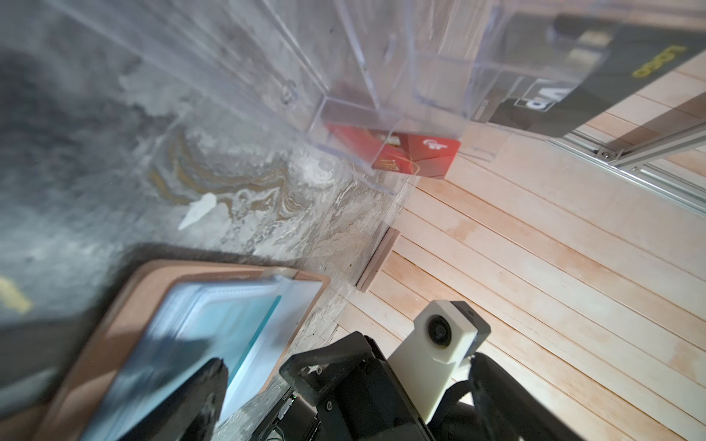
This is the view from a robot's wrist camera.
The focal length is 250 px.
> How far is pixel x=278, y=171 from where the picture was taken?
about 97 millimetres
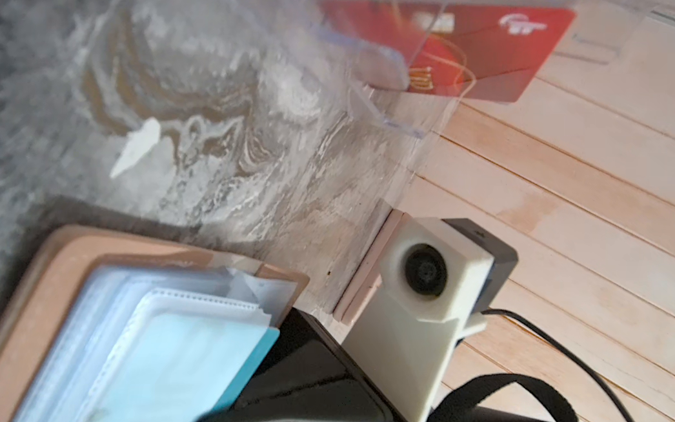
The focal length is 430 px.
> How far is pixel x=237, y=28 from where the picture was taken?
about 89 millimetres
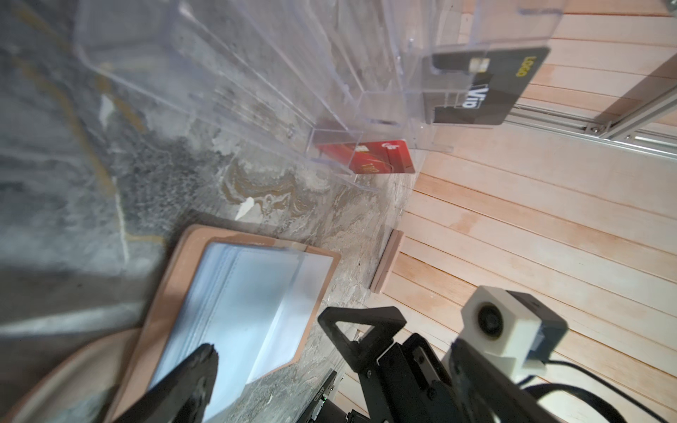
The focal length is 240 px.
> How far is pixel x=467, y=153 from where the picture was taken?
about 702 millimetres
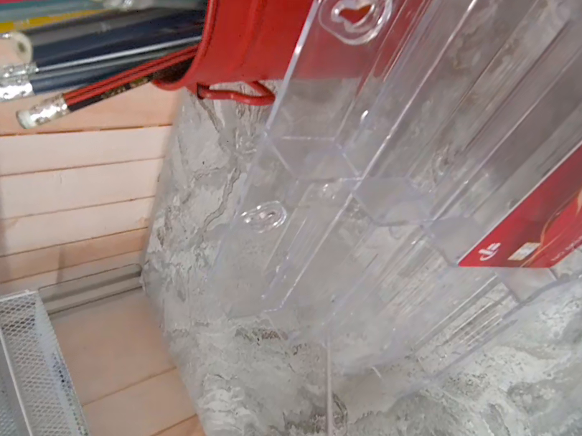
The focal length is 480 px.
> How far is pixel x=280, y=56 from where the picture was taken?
about 200 millimetres
